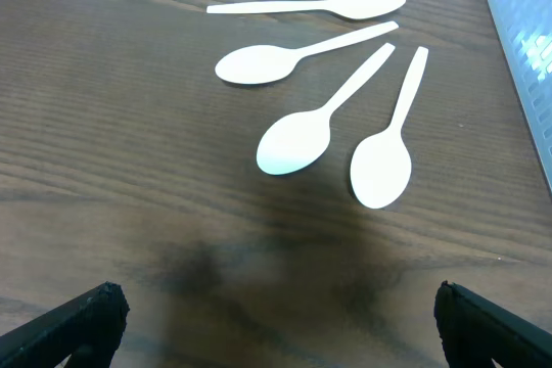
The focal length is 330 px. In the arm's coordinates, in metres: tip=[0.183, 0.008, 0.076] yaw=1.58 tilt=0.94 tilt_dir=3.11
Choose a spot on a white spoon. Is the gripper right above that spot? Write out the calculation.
White spoon: pixel (258, 64)
Where the gripper would land: (264, 326)
Error right in the picture ≈ -0.009 m
Error up in the picture ≈ 0.179 m
Picture right, in the arm's axes = (cos(yaw), sin(yaw)) = (cos(1.58), sin(1.58)) = (-0.009, 1.000)
Picture up, in the arm's axes = (-sin(yaw), cos(yaw)) = (-1.000, -0.009)
Move = error right × picture right + error up × picture up = -0.009 × (-0.009, 1.000) + 0.179 × (-1.000, -0.009) = (-0.179, -0.011) m
Target = tip + move = (0.183, 0.008) + (-0.179, -0.011) = (0.004, -0.003) m
Length of the move = √((-0.179)² + (-0.011)²) = 0.179 m
Lined up (within 0.02 m)? 0.179 ≥ 0.02, so no
